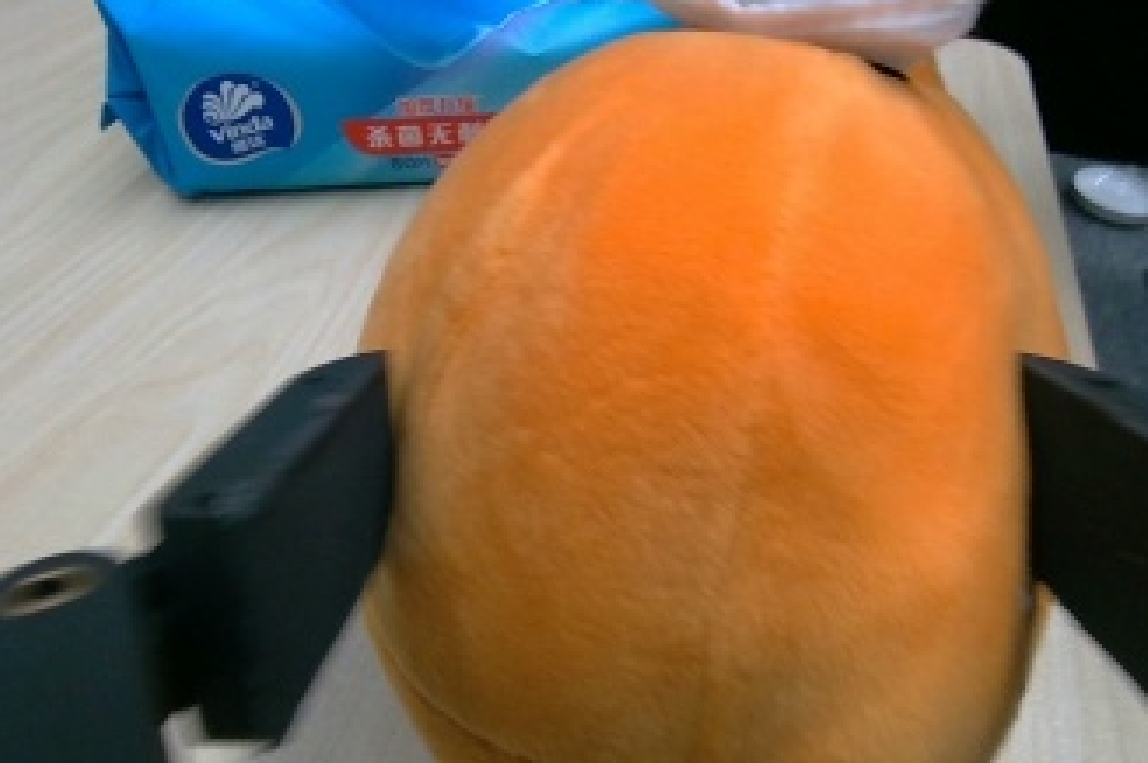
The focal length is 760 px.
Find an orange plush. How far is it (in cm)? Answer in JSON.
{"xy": [715, 299], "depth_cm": 7.5}
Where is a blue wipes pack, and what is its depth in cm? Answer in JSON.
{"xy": [323, 50], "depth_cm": 22.9}
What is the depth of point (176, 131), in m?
0.24
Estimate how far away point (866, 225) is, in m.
0.08
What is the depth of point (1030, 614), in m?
0.09
